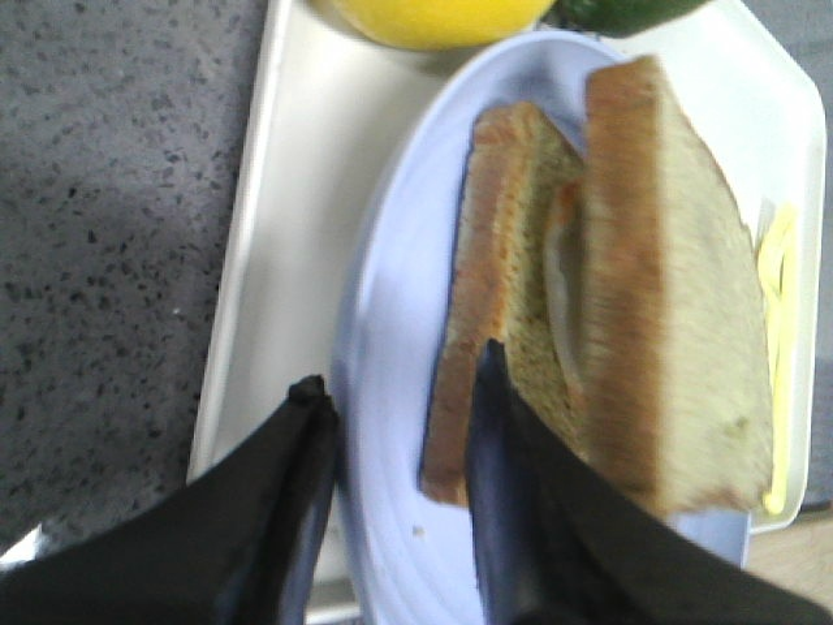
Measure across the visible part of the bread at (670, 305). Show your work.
Real span: about 10.9 cm
Opposite edges: (652, 59), (685, 509)
Span in pixels = sqrt((685 - 652)^2 + (509 - 59)^2) = 451 px
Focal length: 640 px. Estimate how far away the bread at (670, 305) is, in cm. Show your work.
Distance from the camera = focal length * real span / span in pixels = 640 * 10.9 / 451 = 15.5 cm
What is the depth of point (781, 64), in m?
0.381
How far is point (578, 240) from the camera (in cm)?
17.8
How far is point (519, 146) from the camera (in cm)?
17.6
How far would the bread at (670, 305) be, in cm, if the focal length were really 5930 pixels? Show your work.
Distance from the camera = focal length * real span / span in pixels = 5930 * 10.9 / 451 = 143.3 cm
